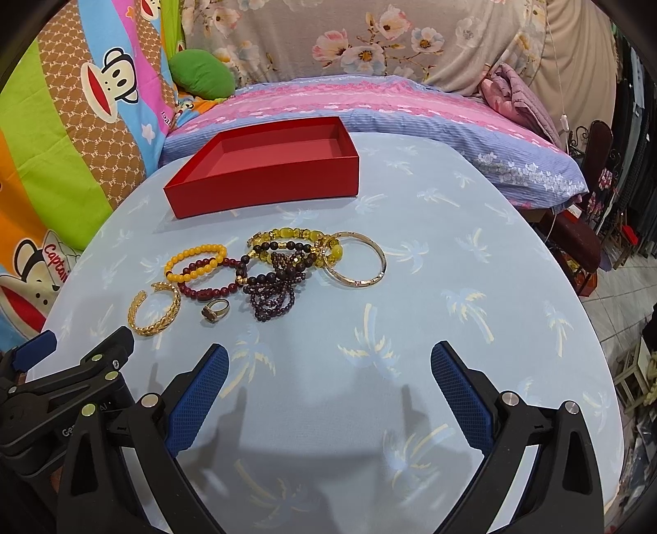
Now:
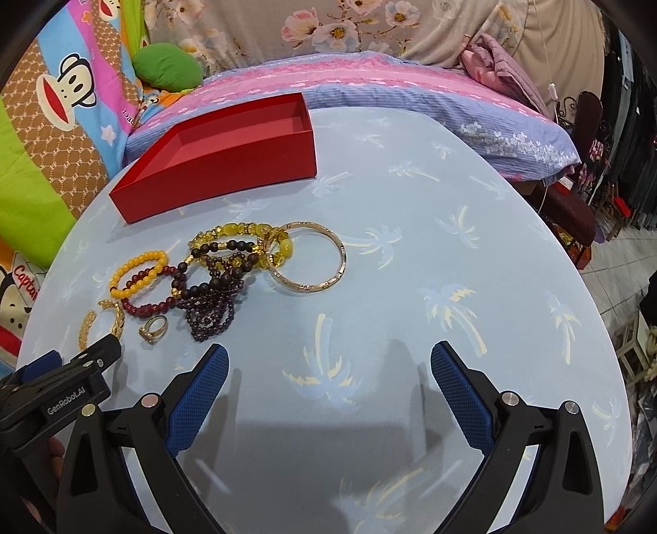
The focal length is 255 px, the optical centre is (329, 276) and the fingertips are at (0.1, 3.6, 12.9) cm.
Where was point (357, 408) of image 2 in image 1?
[397, 374]
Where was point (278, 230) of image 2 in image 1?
[330, 237]
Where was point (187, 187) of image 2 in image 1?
[238, 193]
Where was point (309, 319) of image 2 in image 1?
[358, 307]
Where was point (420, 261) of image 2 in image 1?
[443, 269]
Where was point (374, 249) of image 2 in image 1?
[407, 258]
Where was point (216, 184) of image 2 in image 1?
[266, 193]
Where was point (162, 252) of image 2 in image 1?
[221, 246]
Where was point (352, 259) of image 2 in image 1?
[391, 265]
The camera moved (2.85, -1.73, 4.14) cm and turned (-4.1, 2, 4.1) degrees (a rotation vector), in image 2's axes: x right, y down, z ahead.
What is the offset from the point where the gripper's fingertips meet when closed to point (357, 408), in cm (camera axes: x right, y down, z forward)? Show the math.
In image 1: (397, 374)
Lens distortion: large, but it has little effect on this depth
Corrected for the turn = (397, 374) rotated by (4.1, -2, -4.1) degrees = (392, 348)
Parallax in y = 348 - 408 = -60 px
Pixels from centre = 348 - 276 = 72 px
Depth = (focal length * move down - pixels from centre * move ahead) / parallax = (255 * (-1.73) - 72 * 4.14) / (-60) = (-441.15 - 298.08) / (-60) = -739.23 / (-60) = 12.3 cm
Right of the camera: about 1.5 cm
Down from the camera: about 7.1 cm
Offset = (right, down, depth) - fingertips = (1.5, 7.1, 12.3) - (0.1, 3.6, 12.9) = (1.4, 3.5, -0.6) cm
Would closing now pinch that exact spot? no
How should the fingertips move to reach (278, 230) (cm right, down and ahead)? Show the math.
In image 1: (330, 237)
Lens distortion: small
Corrected for the turn = (330, 237) rotated by (4.1, -2, -4.1) degrees = (318, 218)
Parallax in x = 318 - 278 = 40 px
Pixels from centre = 318 - 329 = -11 px
Depth = (focal length * move right - pixels from centre * move ahead) / parallax = (255 * 2.85 - (-11) * 4.14) / 40 = (726.75 - (-45.54)) / 40 = 772.29 / 40 = 19.3 cm
Right of the camera = (x - centre x) * depth / focal length = (278 - 329) * 19.3 / 255 = -3.9 cm
Down from the camera = (y - centre y) * depth / focal length = (230 - 276) * 19.3 / 255 = -3.5 cm
Offset = (right, down, depth) - fingertips = (-3.9, -3.5, 19.3) - (0.1, 3.6, 12.9) = (-4.0, -7.1, 6.4) cm
Would closing now pinch that exact spot? no
